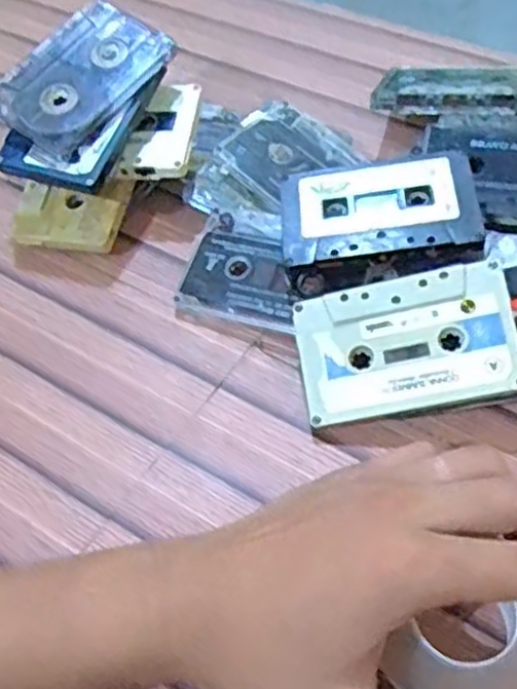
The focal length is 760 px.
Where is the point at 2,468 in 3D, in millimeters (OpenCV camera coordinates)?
(-123, 60, 364)

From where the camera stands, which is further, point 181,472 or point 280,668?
point 181,472

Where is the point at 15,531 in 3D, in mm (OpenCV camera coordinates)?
(-111, 86, 347)

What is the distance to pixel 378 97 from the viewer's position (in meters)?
0.458

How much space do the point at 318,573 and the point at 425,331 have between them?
0.144 meters

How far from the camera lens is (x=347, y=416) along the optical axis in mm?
356

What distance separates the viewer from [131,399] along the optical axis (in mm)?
384

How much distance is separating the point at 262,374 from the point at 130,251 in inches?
4.73

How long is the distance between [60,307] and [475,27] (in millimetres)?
1861

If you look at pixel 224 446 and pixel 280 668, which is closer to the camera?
pixel 280 668

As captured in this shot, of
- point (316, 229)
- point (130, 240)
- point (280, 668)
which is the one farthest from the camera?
point (130, 240)

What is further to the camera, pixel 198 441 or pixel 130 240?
pixel 130 240

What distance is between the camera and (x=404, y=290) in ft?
1.195

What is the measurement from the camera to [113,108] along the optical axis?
433 millimetres

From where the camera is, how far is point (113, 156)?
42.7cm

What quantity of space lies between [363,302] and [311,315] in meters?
0.026

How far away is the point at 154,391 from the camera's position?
387mm

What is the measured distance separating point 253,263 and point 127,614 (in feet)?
0.681

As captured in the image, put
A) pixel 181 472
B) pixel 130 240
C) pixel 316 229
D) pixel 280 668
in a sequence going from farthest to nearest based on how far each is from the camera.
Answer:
1. pixel 130 240
2. pixel 316 229
3. pixel 181 472
4. pixel 280 668

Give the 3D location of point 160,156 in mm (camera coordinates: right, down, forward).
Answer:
(-56, -108, 443)

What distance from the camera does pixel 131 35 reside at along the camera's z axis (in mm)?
455

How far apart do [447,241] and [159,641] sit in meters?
0.231

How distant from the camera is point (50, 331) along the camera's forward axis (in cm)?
42.1
